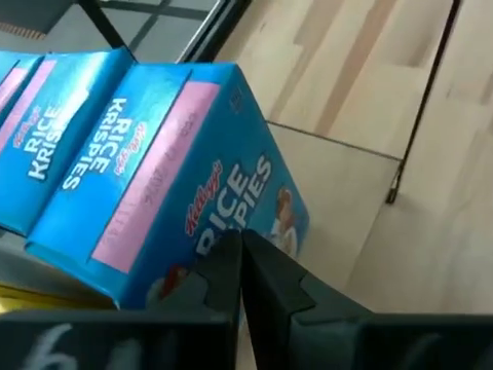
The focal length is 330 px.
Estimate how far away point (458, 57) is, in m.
0.249
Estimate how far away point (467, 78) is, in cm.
24.0
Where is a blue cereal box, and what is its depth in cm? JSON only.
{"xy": [177, 176], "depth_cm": 8.5}
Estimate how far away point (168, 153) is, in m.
0.087
